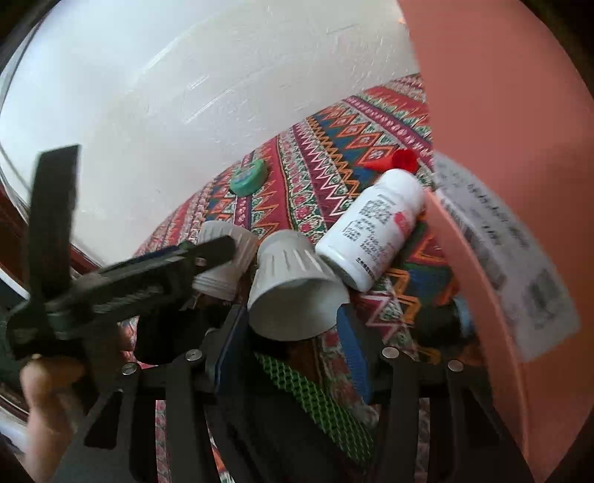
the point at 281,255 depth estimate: 5.5 inches
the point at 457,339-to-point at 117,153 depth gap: 11.5 inches
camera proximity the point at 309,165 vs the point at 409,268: the point at 409,268
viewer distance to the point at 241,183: 12.0 inches
